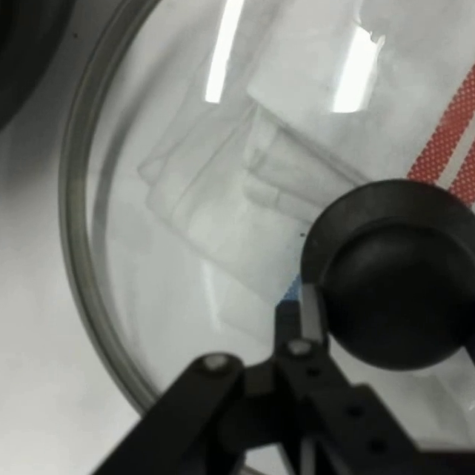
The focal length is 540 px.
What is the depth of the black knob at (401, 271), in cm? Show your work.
True size ≈ 5.9 cm
Edge pixels: (356, 188), (449, 356)
Size in pixels = √((449 - 356)² + (356 - 188)²) = 192 px
Distance = focal length × true size / size in pixels = 540 × 5.9 / 192 = 16.6 cm
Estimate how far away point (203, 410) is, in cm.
10.3
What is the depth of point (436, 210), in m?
0.166
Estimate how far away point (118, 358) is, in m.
0.222
